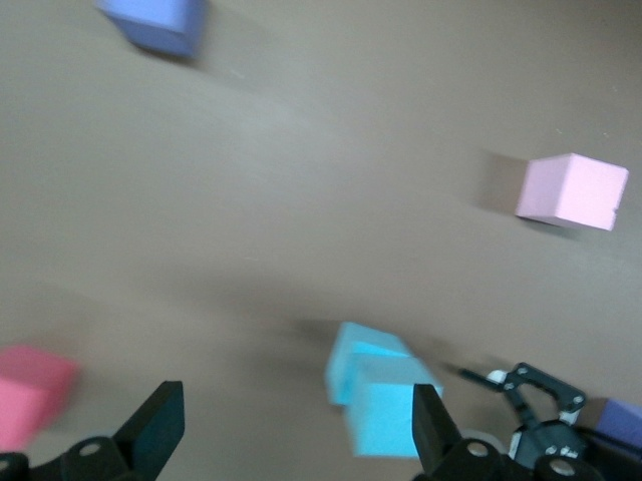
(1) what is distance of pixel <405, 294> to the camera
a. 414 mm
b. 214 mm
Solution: a. 414 mm
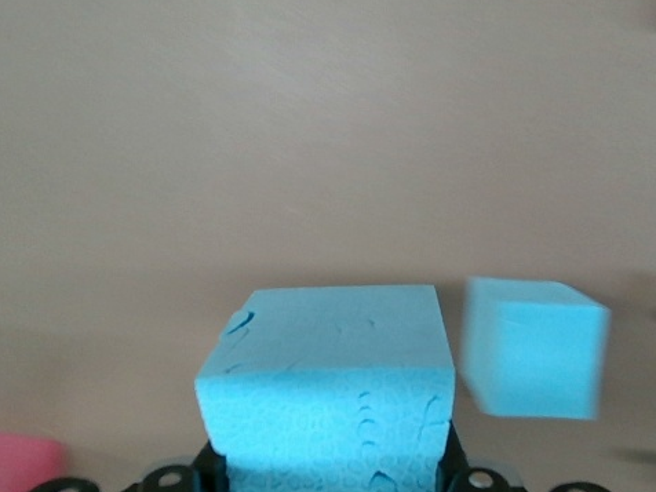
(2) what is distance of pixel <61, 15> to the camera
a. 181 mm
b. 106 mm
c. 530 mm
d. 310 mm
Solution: d. 310 mm
